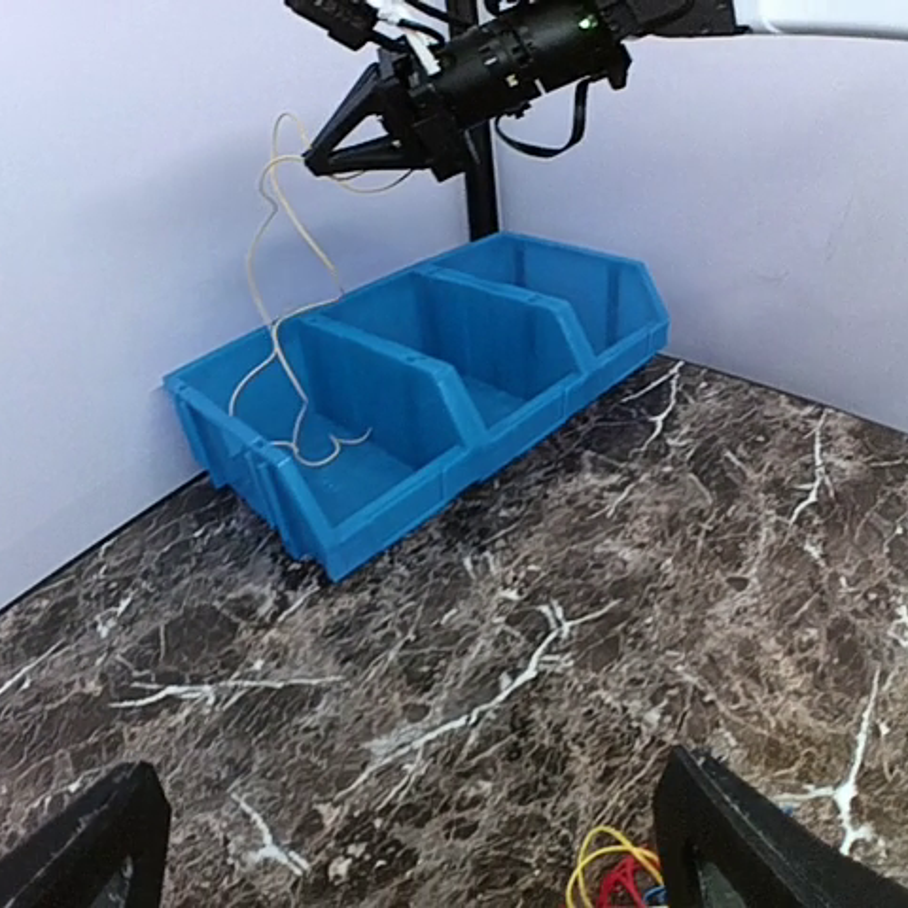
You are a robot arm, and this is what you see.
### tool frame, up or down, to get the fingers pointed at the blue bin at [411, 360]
Down

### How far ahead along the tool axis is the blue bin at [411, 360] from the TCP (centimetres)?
43.4 cm

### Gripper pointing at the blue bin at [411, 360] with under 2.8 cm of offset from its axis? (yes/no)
No

